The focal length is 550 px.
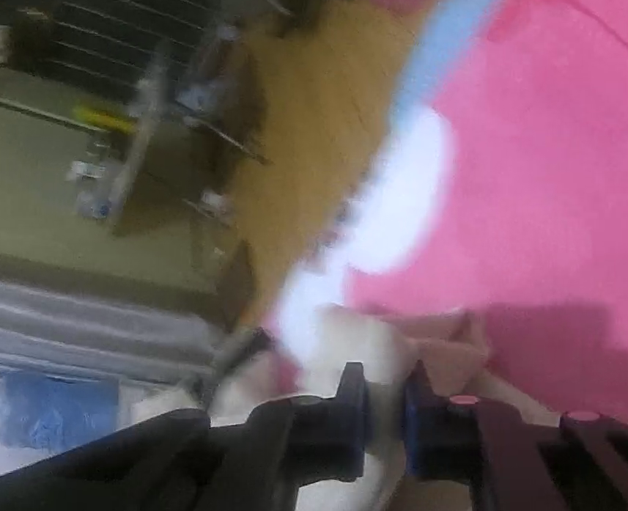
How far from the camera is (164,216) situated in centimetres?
228.2

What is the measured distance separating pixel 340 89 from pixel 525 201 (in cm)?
139.4

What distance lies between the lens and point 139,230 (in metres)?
2.168

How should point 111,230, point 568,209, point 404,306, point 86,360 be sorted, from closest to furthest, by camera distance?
point 568,209 → point 404,306 → point 86,360 → point 111,230

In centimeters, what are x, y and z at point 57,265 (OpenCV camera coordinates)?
(-95.9, 3.3, 187.6)

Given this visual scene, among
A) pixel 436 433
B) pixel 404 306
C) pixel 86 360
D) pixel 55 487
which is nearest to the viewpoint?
pixel 55 487

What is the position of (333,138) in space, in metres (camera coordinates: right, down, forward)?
(0.050, -0.328, 1.504)

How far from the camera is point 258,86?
7.302 ft

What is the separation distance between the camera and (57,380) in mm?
1727

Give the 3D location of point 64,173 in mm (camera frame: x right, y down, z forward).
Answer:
(-1105, -359, 2206)

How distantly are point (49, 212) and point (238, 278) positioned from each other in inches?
33.53

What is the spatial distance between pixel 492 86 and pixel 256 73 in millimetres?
2193

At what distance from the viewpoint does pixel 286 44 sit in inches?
80.72

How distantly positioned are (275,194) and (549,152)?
1.605 meters

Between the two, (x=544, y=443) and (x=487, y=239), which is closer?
(x=544, y=443)

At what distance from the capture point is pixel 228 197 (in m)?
2.246

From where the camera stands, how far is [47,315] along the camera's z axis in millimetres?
1682

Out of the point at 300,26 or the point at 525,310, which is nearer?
the point at 525,310

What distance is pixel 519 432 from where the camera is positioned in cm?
8.4

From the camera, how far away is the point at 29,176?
6.900ft

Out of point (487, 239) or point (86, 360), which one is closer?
point (487, 239)

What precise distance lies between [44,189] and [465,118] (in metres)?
2.219

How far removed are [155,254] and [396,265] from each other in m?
1.952
